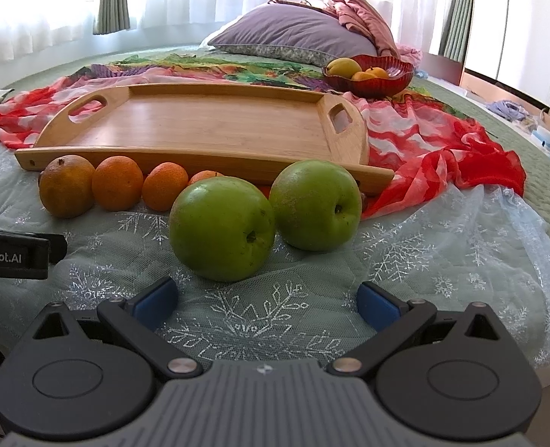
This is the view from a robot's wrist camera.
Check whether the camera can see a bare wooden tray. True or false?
true
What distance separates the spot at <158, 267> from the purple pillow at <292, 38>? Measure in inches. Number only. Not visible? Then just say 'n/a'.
39.4
